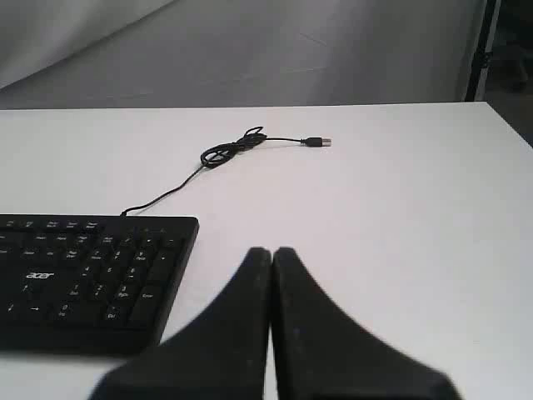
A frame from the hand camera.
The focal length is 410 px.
the keyboard @ <84, 270> L-R distance from jaws: 146 mm to the left.
approach-axis distance from the fingertips to the keyboard @ <84, 270>: 190 mm.
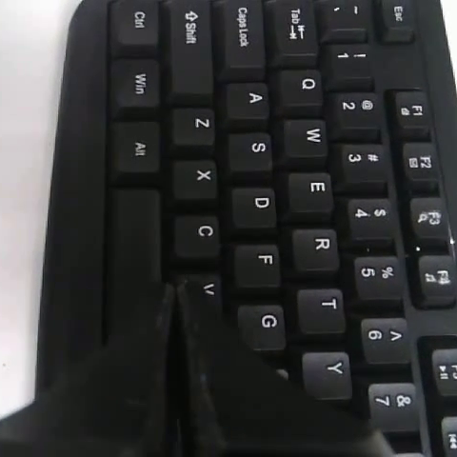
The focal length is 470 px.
the space bar @ <136, 257> L-R distance from jaws: 11 mm to the left.
approach-axis distance from the fingertips to the space bar @ <136, 257>: 34 mm.
